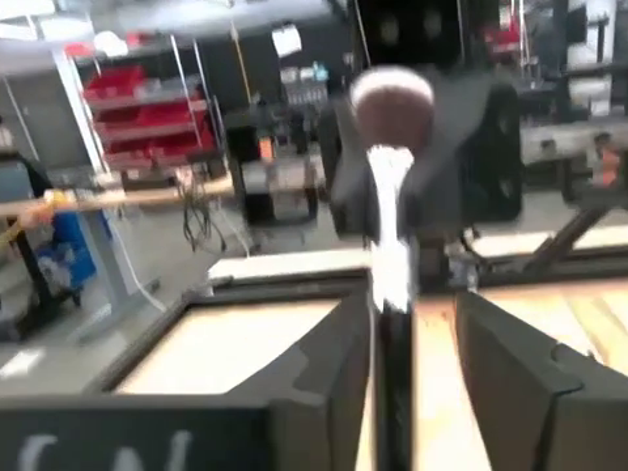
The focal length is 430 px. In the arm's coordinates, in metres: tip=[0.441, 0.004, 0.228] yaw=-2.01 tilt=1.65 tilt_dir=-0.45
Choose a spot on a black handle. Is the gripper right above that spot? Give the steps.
Black handle: at (395, 346)
Spot straight below the gripper: (415, 313)
Offset right in the image ≈ -0.006 m
Offset up in the image ≈ -0.011 m
Image right, in the arm's axes = (cos(yaw), sin(yaw)) = (cos(-2.01), sin(-2.01)) = (-0.425, -0.905)
Image up, in the arm's axes = (-sin(yaw), cos(yaw)) = (0.905, -0.425)
Move = offset right × image right + offset up × image up = -0.006 × (-0.425, -0.905) + (-0.011) × (0.905, -0.425) = (-0.007, 0.010) m
Goal = tip + move = (0.441, 0.004) + (-0.007, 0.010) = (0.434, 0.014) m
Distance to move = √((-0.007)² + 0.010²) = 0.012 m
Lined up (within 0.02 m)? 0.012 < 0.02, so yes
